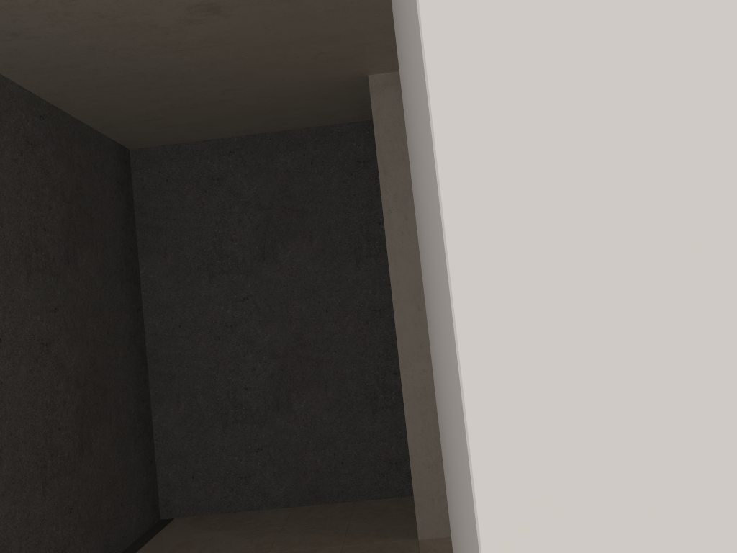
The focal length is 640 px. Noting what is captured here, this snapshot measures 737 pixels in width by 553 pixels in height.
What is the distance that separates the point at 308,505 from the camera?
164 inches

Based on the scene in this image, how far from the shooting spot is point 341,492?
13.7 ft

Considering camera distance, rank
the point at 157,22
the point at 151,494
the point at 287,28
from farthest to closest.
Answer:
the point at 151,494 > the point at 287,28 > the point at 157,22

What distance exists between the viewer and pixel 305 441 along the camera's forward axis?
4.20m

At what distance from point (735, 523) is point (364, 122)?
4.07 meters

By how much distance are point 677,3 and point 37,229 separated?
130 inches

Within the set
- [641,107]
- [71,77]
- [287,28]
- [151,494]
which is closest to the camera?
[641,107]

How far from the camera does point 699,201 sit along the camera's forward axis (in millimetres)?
430

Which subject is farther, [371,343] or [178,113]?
[371,343]

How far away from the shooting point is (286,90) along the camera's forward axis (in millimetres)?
3588

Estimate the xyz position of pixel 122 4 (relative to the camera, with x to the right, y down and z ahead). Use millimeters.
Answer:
(-960, -1061, 2493)

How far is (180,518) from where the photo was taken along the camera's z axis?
13.7 ft

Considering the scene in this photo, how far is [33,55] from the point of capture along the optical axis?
9.33 feet

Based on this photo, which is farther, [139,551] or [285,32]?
[139,551]

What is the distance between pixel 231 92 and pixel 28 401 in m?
1.88

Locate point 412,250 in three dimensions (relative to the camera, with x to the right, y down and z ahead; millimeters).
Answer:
(238, -141, 3427)

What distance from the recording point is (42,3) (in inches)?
95.3

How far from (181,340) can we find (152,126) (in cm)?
140

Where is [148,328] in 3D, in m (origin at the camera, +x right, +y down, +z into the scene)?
(-1.48, 0.35, 4.30)

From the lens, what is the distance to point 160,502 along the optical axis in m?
4.24

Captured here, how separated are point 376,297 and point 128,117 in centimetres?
188

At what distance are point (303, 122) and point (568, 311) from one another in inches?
156
